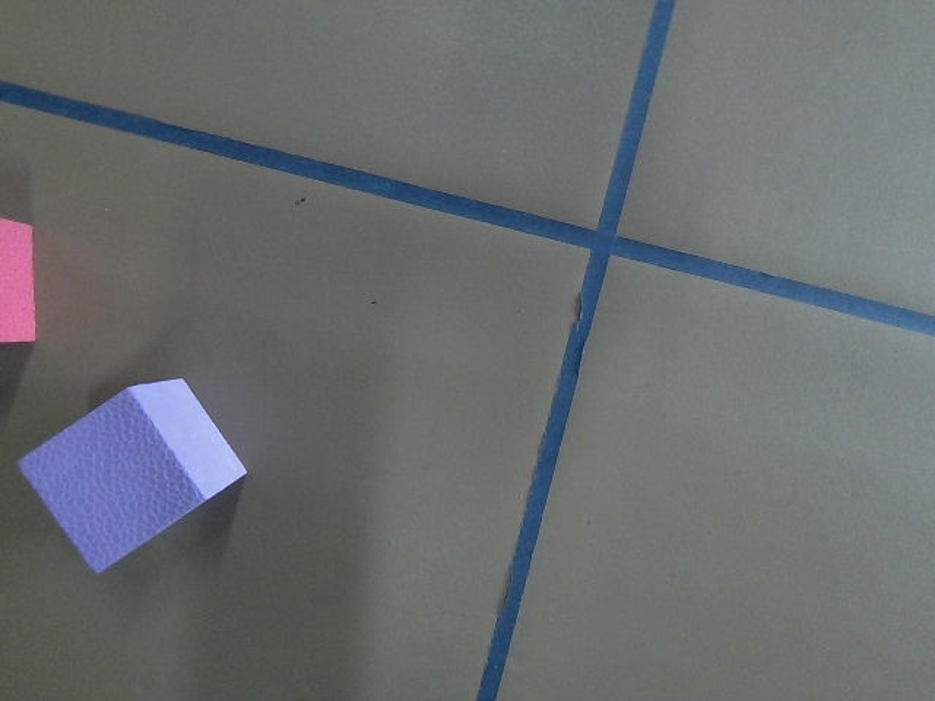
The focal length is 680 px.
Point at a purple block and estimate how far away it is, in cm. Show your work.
Position in the image: (132, 470)
Opposite edges: (93, 411), (170, 526)
Span in pixels = √((170 - 93)² + (526 - 411)²) = 138 px
Real span ≈ 5.9 cm
Distance from the camera = focal length × real span / span in pixels = 680 × 5.9 / 138 = 29.1 cm
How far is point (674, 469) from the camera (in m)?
0.36
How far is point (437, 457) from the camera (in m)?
0.36
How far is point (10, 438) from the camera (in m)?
0.35
